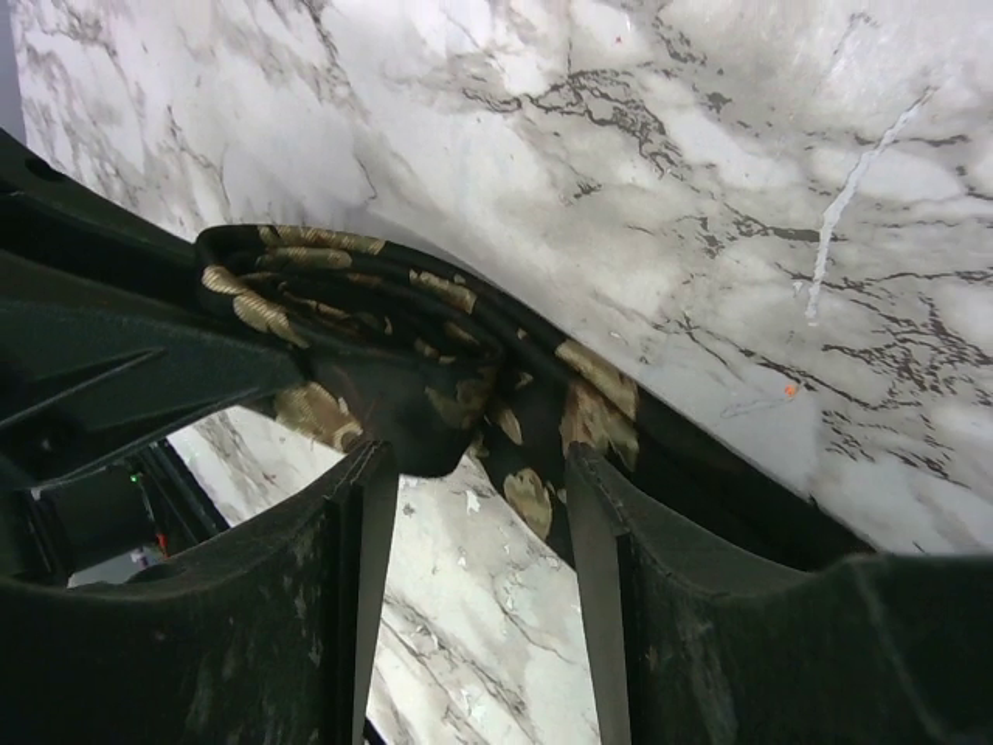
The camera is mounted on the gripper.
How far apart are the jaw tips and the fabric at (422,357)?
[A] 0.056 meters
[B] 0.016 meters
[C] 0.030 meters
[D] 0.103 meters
[C] 0.030 meters
